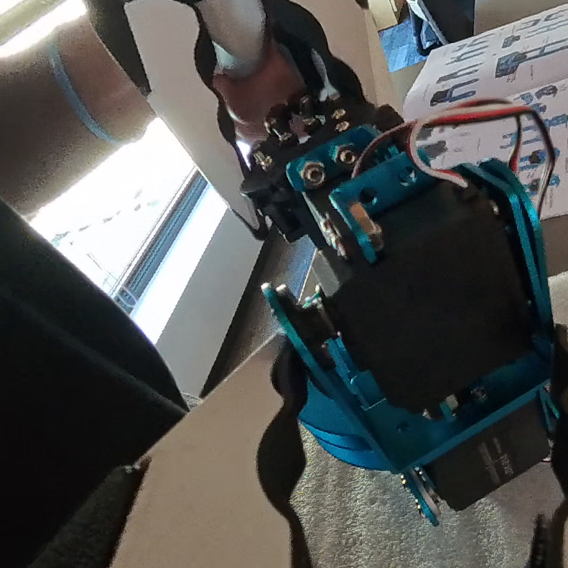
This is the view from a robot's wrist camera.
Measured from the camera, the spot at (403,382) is 13.0 centimeters away.
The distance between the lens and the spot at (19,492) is 24.4 centimeters.
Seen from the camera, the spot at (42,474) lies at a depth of 25.6 centimeters.
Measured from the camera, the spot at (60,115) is 40.5 centimeters away.
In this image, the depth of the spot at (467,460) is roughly 16.3 centimeters.
